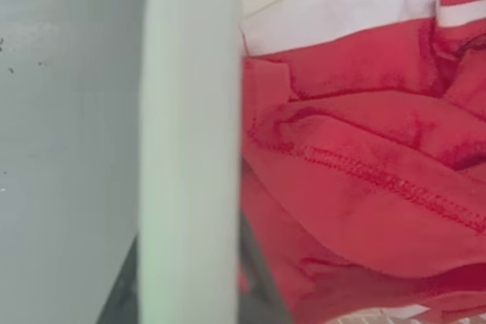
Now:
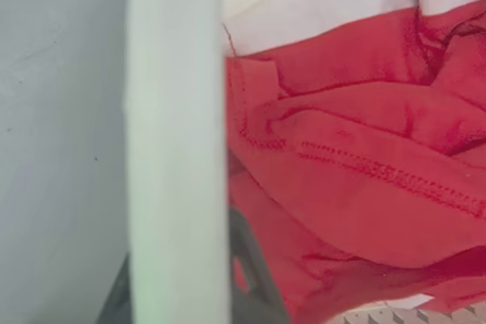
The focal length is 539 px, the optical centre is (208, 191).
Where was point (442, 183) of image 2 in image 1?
moved
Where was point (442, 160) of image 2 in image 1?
moved
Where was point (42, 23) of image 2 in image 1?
[60, 231]
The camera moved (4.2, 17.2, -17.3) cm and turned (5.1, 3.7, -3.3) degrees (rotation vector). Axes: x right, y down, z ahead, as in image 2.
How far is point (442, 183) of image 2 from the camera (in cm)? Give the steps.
In image 1: it moved, so can't triangulate
Estimated depth ≈ 22.1 cm
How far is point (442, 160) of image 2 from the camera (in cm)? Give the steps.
In image 1: it moved, so can't triangulate
Estimated depth ≈ 22.2 cm
